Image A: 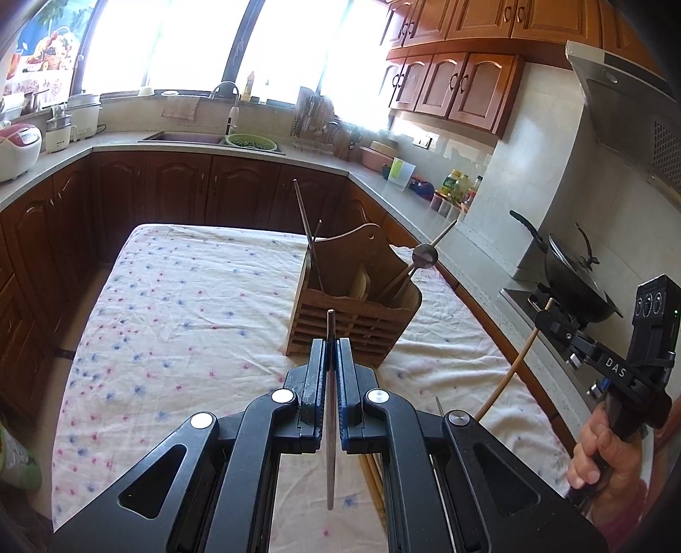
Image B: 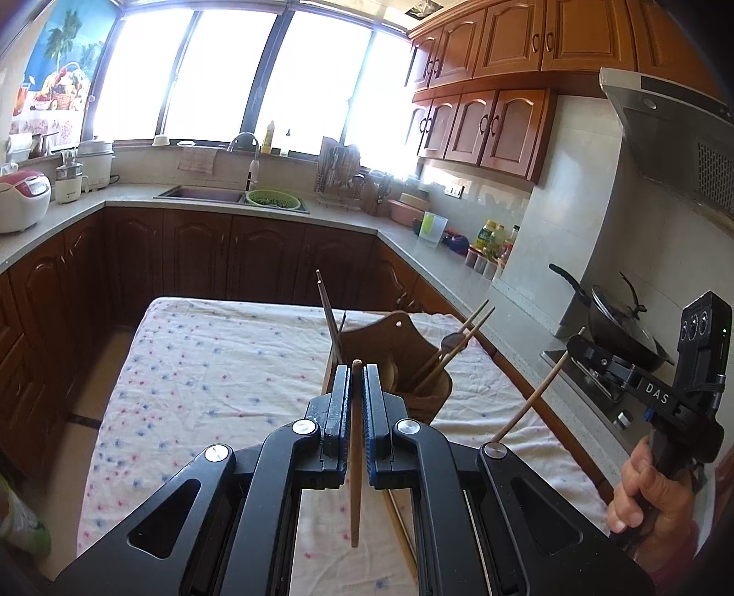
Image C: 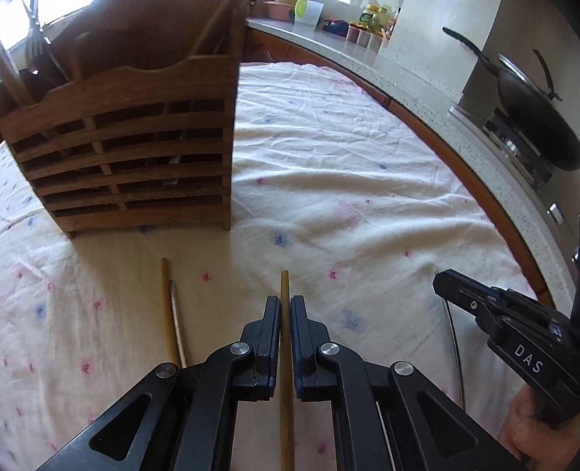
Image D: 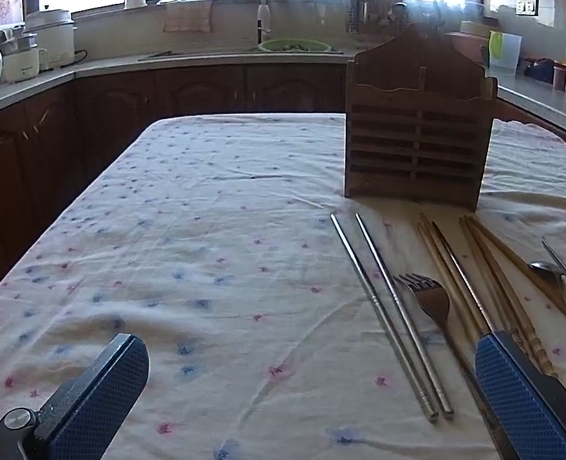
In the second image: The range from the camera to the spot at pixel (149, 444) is 0.253 m.
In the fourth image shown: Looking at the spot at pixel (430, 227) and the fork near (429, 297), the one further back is the spot at pixel (430, 227).
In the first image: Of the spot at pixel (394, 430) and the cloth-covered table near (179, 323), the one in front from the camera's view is the spot at pixel (394, 430).
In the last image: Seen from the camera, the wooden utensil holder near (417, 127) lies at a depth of 0.358 m.
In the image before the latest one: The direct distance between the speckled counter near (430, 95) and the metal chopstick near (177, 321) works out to 0.615 m.
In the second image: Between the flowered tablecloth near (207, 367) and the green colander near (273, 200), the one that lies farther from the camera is the green colander.
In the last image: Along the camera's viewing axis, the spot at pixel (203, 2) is 1.717 m out.
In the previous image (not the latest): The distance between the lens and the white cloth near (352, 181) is 0.226 m.
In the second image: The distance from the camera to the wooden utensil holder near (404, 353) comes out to 0.359 m.
